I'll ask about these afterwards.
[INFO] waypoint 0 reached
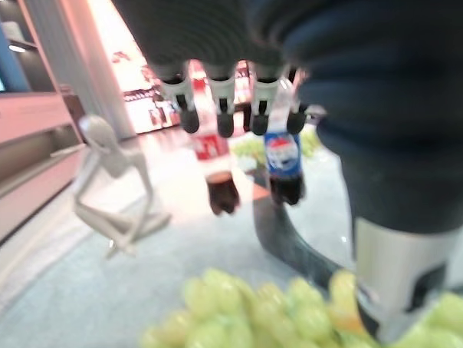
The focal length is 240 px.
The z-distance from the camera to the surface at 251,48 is 8.3 centimetres.
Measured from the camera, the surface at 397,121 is 4.9 centimetres away.
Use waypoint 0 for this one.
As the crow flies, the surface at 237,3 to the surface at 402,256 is 7.7 centimetres.
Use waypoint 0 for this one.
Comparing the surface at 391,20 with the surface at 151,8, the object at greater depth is the surface at 151,8.
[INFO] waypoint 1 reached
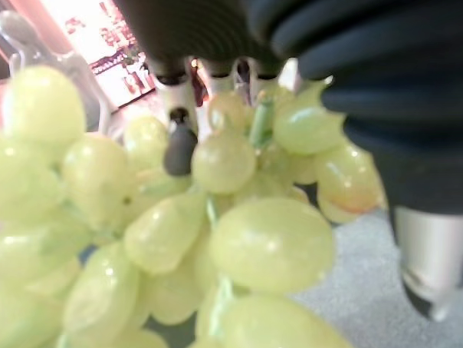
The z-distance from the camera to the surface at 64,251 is 7.5 centimetres.
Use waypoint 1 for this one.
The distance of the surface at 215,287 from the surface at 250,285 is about 1.3 centimetres.
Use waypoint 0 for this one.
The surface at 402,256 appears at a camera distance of 5.8 centimetres.
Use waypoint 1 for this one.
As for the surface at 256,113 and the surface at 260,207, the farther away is the surface at 256,113.
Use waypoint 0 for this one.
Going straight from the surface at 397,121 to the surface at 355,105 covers 0.9 centimetres.
